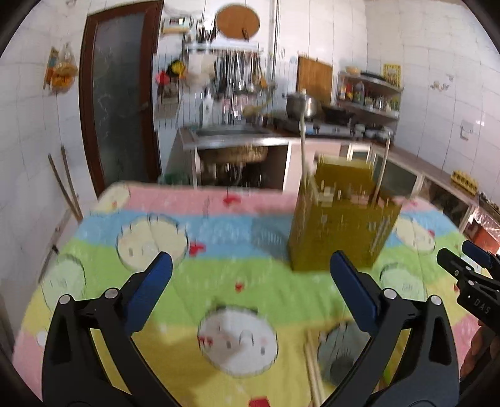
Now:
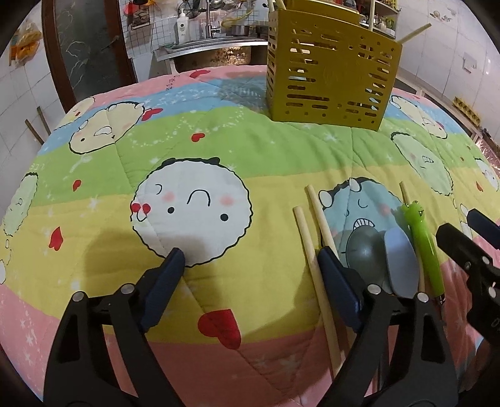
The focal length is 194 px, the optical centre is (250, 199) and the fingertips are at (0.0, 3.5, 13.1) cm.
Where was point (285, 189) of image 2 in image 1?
[298, 333]
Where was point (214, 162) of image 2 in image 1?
[254, 312]
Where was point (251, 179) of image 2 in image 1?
[277, 326]
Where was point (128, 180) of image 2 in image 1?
[189, 315]
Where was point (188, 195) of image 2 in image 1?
[239, 335]
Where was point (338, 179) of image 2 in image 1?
[332, 323]
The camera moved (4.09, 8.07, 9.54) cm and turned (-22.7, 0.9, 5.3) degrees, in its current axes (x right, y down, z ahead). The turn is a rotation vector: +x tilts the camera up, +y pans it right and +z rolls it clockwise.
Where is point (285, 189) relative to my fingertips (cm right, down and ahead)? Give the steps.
Match in image 1: (298, 333)
Lens distortion: too large to triangulate
Depth ≈ 14.5 cm
Right of the camera = (x − centre x) × depth ÷ focal length = (285 − 250) × 14.5 ÷ 194 = 2.6 cm
Down from the camera = (y − centre y) × depth ÷ focal length = (189 − 199) × 14.5 ÷ 194 = -0.7 cm
From the fingertips = (right, down, depth) − fingertips = (2.6, -0.7, 14.5) − (0.0, 3.5, 13.1) = (2.6, -4.2, 1.4) cm
Between the fingers? no
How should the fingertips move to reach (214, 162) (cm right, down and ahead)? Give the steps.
Match in image 1: (254, 312)
Lens distortion: too large to triangulate
Depth ≈ 16.1 cm
Right of the camera = (x − centre x) × depth ÷ focal length = (214 − 250) × 16.1 ÷ 194 = -3.0 cm
Down from the camera = (y − centre y) × depth ÷ focal length = (162 − 199) × 16.1 ÷ 194 = -3.1 cm
From the fingertips = (right, down, depth) − fingertips = (-3.0, -3.1, 16.1) − (0.0, 3.5, 13.1) = (-3.0, -6.6, 3.0) cm
Between the fingers? no
